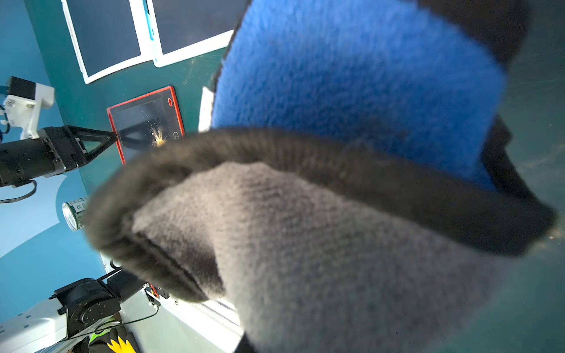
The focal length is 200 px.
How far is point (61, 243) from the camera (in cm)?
59.3
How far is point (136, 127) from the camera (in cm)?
35.9
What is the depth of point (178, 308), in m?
0.459
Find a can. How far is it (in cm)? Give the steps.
Pixel: (74, 214)
Edge pixels: (74, 200), (82, 227)
Size in the image = √((82 - 74)² + (227 - 200)²) = 28 px
True size ≈ 6.7 cm
Depth = focal length · true size / size in the image = 200 · 6.7 / 28 = 47.9 cm
